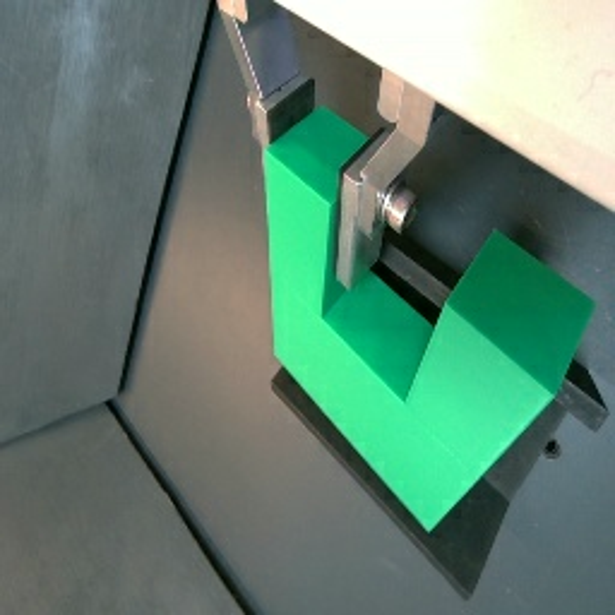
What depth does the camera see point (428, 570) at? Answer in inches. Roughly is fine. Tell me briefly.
Along the camera's viewing axis, point (428, 570) is 8 in out.
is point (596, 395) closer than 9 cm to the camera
No.
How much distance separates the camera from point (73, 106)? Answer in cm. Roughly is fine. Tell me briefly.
Measured from the camera, point (73, 106) is 26 cm away.
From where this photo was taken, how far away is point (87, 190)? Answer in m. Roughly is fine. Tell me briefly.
Point (87, 190) has a depth from the camera of 0.28 m.
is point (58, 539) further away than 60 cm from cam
No.
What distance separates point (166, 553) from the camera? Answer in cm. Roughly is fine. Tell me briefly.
The camera sees point (166, 553) at a depth of 29 cm.
